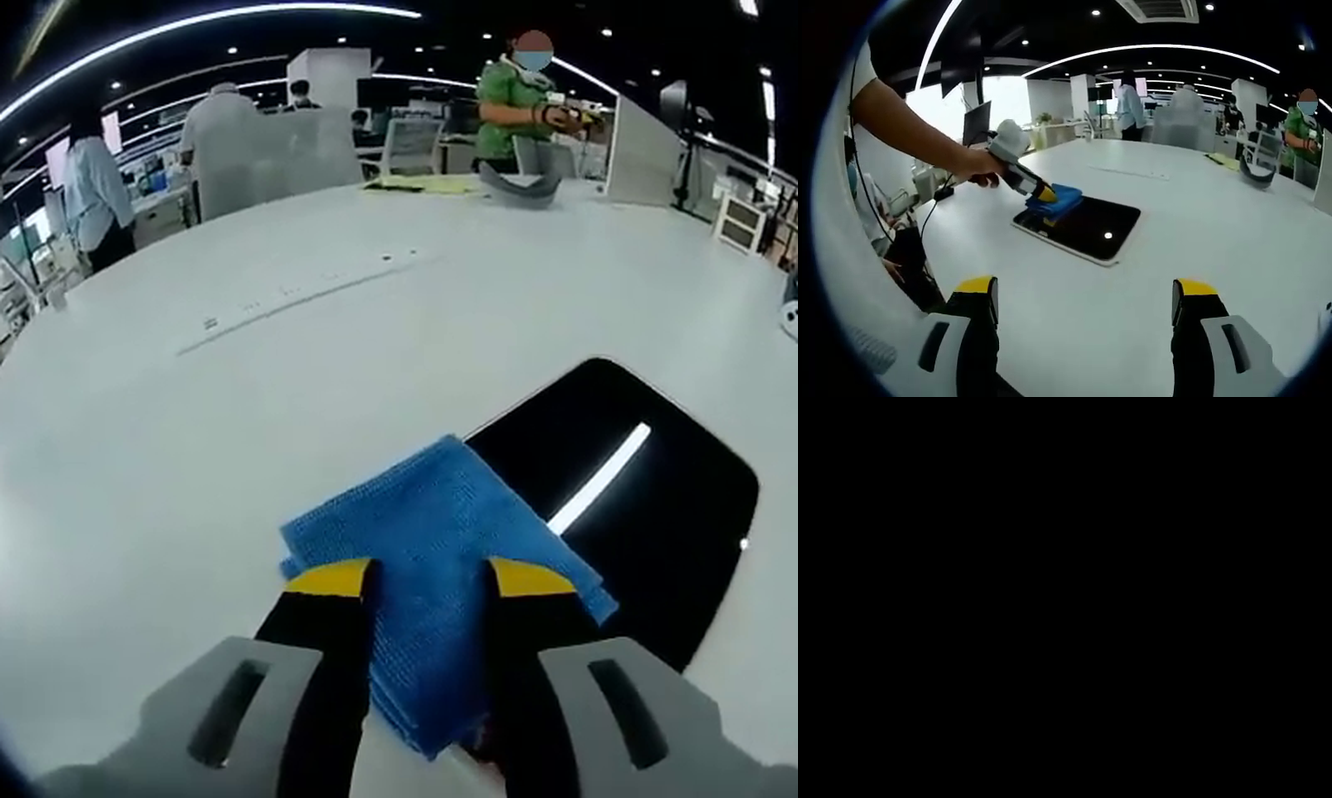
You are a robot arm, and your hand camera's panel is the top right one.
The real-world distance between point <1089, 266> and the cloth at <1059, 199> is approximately 18 centimeters.
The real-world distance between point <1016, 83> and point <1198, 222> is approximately 572 centimeters.
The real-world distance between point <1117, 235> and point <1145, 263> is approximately 7 centimeters.
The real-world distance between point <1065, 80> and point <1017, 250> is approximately 706 centimeters.
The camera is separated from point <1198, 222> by 29 centimeters.
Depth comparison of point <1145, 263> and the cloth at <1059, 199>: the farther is the cloth at <1059, 199>.
